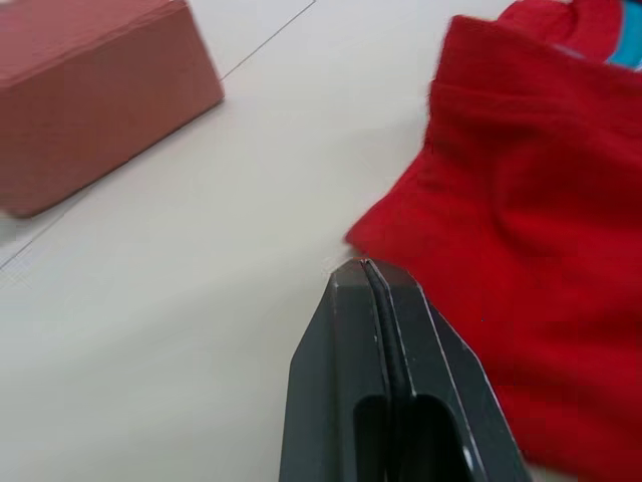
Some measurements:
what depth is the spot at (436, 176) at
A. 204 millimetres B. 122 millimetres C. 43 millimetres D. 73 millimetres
B.
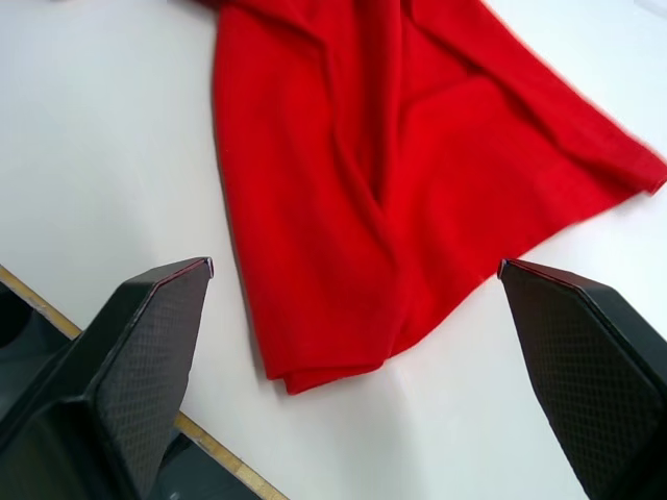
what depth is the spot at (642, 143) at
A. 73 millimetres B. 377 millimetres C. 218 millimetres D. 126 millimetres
C.
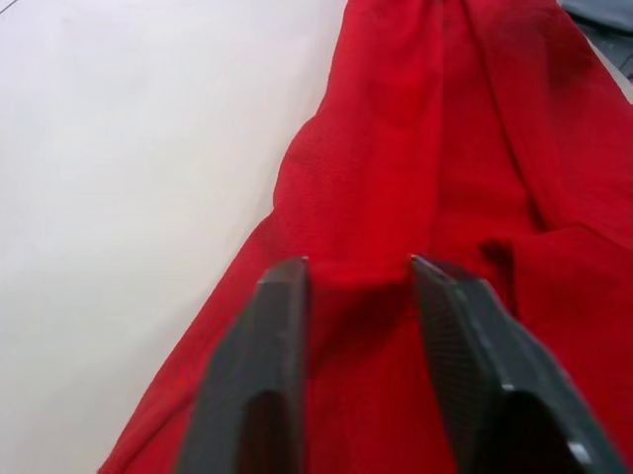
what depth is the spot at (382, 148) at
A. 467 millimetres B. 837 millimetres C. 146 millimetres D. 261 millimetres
C.
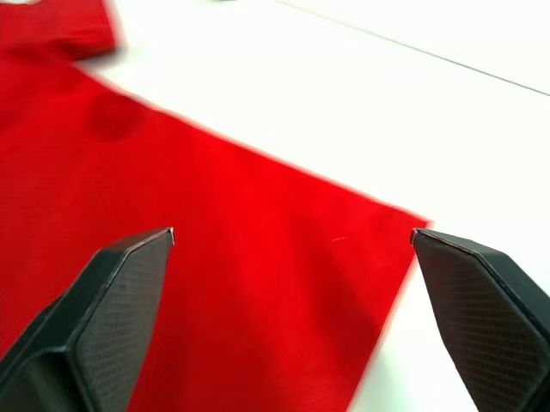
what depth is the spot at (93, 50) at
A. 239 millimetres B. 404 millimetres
A.
